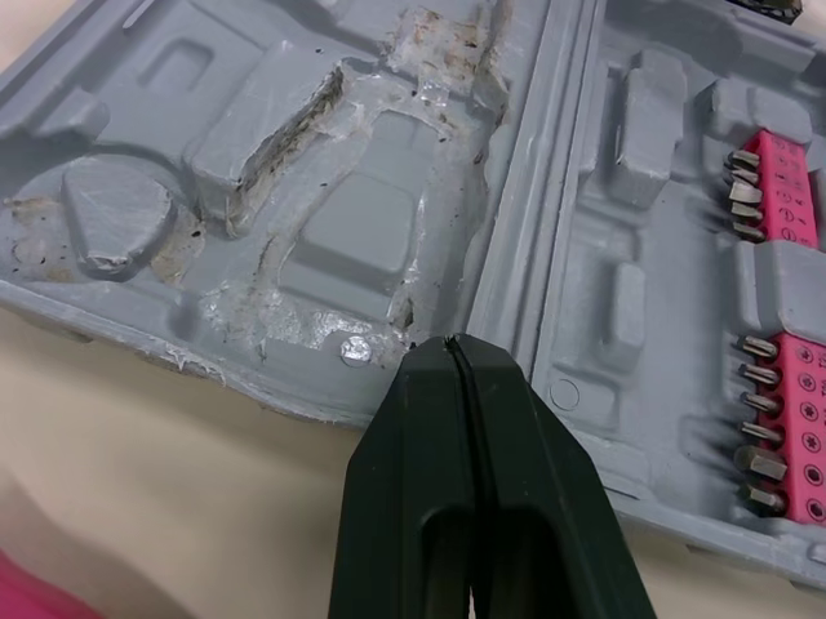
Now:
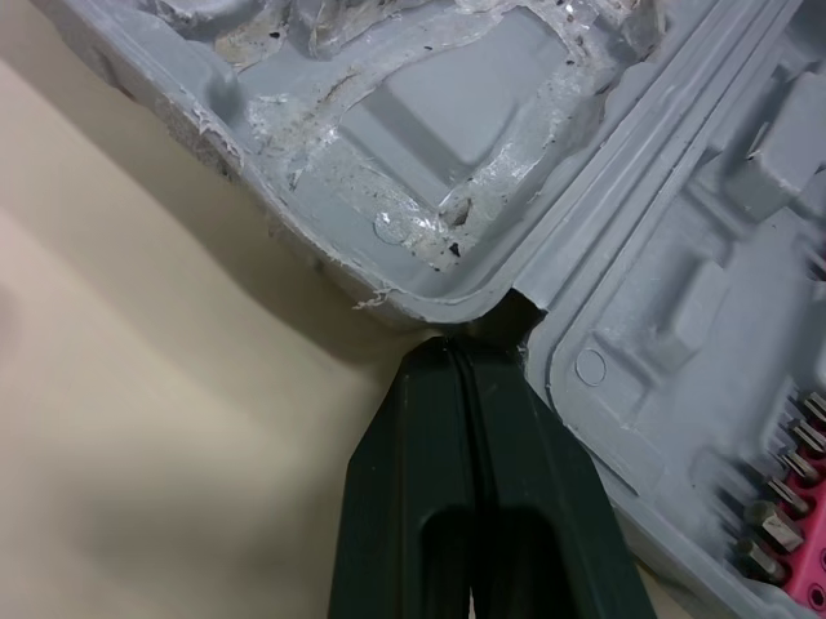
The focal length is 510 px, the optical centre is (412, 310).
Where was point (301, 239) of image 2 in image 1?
moved
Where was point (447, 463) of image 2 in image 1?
on the gripper
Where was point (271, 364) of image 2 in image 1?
out of view
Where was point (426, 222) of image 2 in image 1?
moved
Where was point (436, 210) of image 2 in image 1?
moved
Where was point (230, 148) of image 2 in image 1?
moved
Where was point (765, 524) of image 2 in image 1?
moved
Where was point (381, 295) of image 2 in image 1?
moved
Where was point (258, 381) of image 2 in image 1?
out of view
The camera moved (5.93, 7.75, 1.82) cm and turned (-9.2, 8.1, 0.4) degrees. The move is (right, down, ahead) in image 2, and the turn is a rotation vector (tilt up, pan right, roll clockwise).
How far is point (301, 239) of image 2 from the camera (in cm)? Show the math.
Match in image 1: it moved, so can't triangulate
Depth: about 8.2 cm
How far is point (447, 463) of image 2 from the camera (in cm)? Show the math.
Match in image 1: it moves with the camera, so can't triangulate
Depth: about 6.1 cm
